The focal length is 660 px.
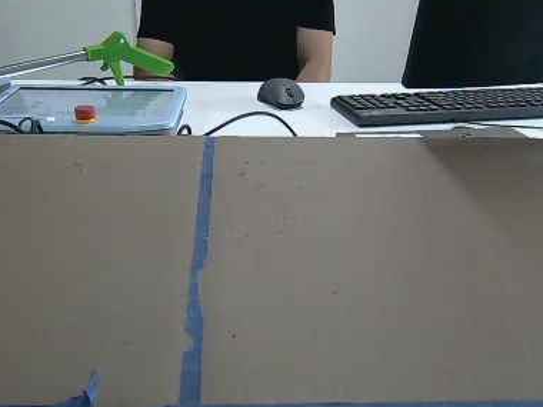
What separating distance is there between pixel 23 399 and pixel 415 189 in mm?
353

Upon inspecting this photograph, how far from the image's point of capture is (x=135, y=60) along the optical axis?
1.149m

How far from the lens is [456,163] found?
0.604 m

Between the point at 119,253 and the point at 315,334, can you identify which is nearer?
the point at 315,334

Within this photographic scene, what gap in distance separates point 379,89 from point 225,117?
0.361 m

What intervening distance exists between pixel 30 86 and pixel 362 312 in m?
0.903

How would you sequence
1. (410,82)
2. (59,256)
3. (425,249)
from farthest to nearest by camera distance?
(410,82)
(425,249)
(59,256)

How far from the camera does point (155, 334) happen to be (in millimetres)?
341

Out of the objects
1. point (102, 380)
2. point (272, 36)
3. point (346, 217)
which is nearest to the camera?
point (102, 380)

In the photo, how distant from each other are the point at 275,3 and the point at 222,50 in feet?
0.553

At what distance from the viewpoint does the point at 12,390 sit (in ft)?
0.971

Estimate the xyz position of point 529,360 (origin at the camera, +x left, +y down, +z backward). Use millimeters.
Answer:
(-129, 79, -334)

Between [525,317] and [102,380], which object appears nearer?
[102,380]

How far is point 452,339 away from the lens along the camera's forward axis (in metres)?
0.348

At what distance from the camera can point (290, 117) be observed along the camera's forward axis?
110.4 centimetres

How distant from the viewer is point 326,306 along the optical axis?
1.223 ft

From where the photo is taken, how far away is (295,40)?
1.606 metres

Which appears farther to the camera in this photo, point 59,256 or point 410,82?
point 410,82

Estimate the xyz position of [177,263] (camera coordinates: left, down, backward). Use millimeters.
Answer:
(59, 38, -412)

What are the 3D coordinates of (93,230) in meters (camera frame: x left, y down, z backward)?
(0.122, 0.019, -0.450)

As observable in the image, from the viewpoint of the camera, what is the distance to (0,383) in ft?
0.983

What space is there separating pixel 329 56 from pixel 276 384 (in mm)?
1394

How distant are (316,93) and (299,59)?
1.256ft
